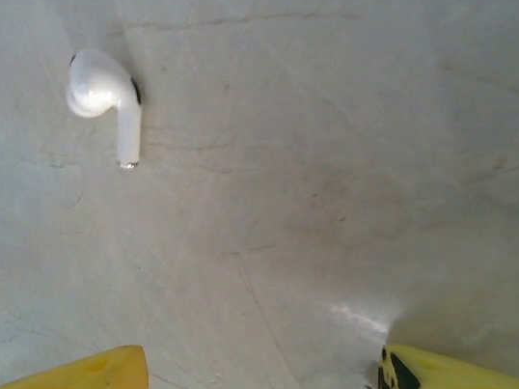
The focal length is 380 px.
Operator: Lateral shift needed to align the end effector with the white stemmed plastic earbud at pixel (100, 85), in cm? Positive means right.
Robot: -4
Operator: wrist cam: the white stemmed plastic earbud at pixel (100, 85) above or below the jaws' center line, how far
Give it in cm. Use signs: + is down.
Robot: -6
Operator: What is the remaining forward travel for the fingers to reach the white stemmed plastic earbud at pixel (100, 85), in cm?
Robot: 4
